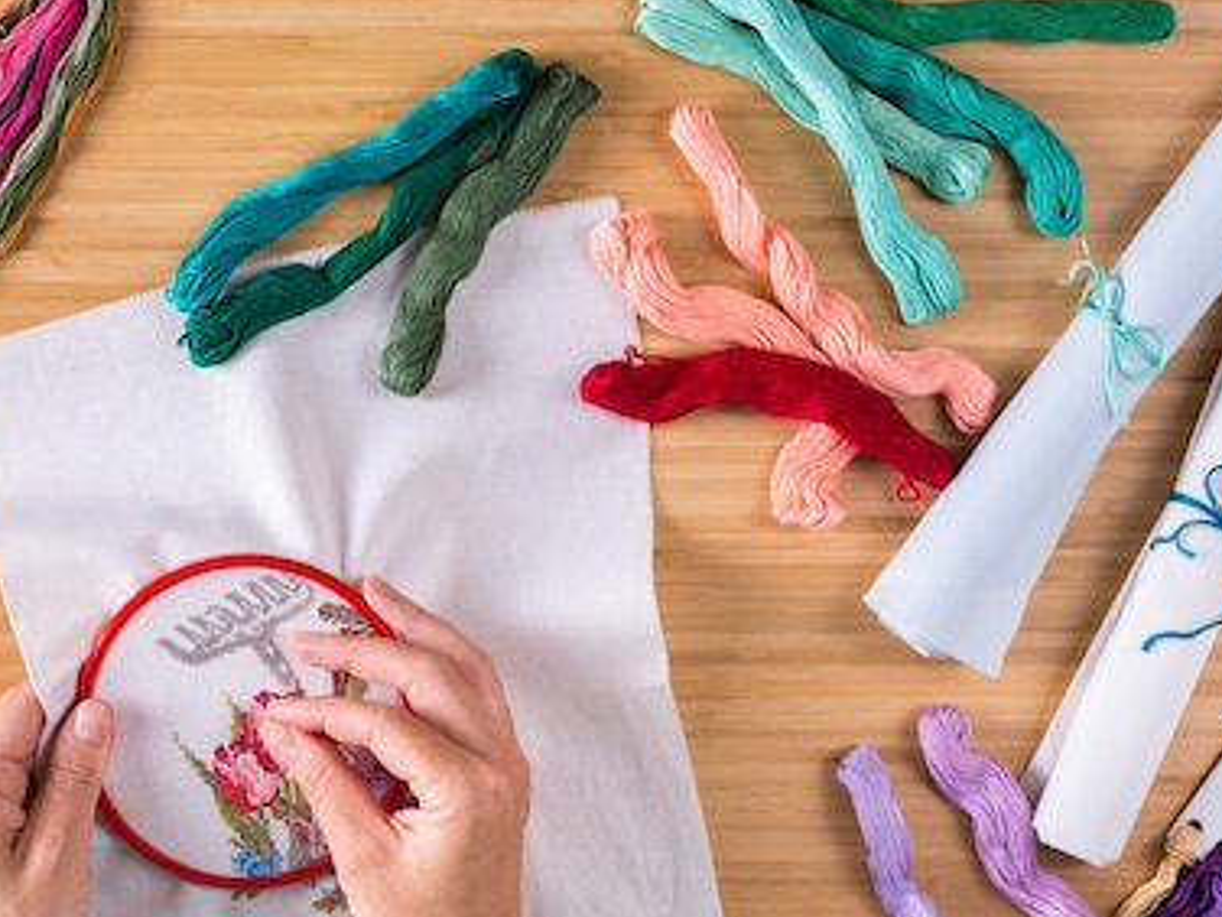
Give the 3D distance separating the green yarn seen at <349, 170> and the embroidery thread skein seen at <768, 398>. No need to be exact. 174 mm
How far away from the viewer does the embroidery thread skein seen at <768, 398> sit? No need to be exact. 987 mm
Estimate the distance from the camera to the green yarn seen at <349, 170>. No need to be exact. 972 mm
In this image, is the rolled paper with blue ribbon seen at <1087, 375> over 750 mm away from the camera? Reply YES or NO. YES
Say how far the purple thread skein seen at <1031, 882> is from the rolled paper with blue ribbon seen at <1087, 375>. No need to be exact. 188 mm
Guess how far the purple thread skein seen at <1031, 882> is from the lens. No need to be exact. 991 mm
